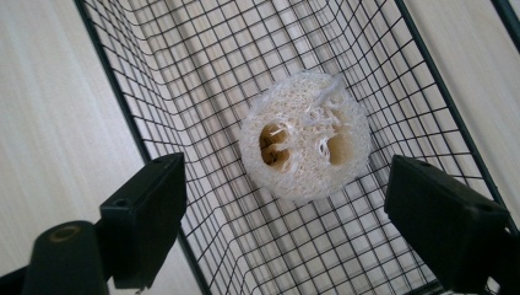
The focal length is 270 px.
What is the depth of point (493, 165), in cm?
20.1
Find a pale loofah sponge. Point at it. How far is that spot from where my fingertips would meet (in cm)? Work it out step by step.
Where the fingertips would meet: pixel (280, 167), depth ≈ 11.2 cm
Pale loofah sponge: pixel (304, 144), depth ≈ 12.6 cm
Forward = object depth - fingertip depth = 12.6 - 11.2 = 1.4 cm
Right of the fingertips ≈ 1.3 cm
Down from the fingertips ≈ -1.0 cm
Distance = √(forward² + right² + down²) = √(1.4² + 1.3² + (-1.0)²) = 2.2 cm
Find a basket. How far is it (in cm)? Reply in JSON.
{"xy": [194, 54], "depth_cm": 21.0}
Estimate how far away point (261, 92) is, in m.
0.209
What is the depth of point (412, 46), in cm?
20.5
